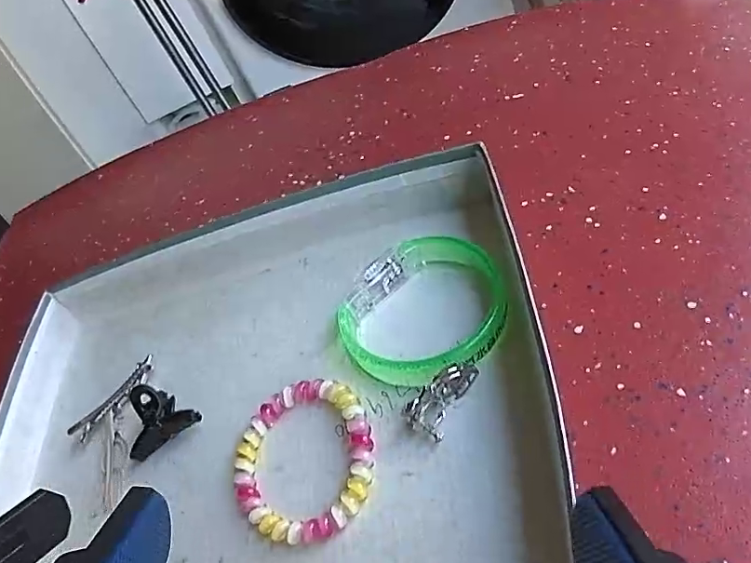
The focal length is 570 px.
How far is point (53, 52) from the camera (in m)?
0.889
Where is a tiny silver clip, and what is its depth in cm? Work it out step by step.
Pixel: (426, 410)
Opposite edges: (419, 430), (457, 362)
Size in pixels = sqrt((457 - 419)**2 + (430 - 362)**2) = 78 px
True size ~ 3.0 cm
Depth = focal length * true size / size in pixels = 570 * 3.0 / 78 = 21.9 cm
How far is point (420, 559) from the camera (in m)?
0.193
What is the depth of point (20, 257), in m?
0.474
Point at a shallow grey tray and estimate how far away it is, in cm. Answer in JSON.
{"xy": [462, 528], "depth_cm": 19.4}
